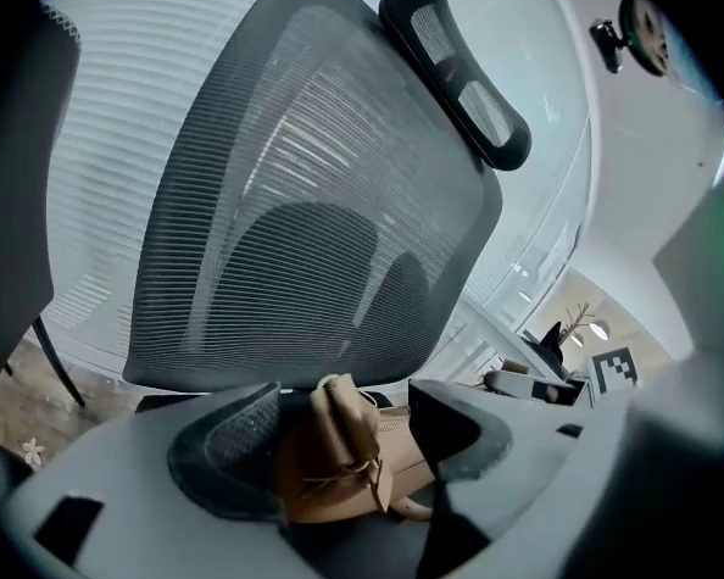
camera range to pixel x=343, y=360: 9.1 inches.
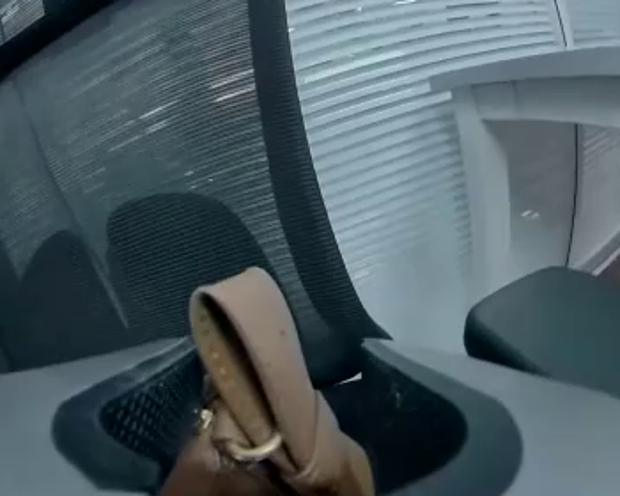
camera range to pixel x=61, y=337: 8.9 inches.
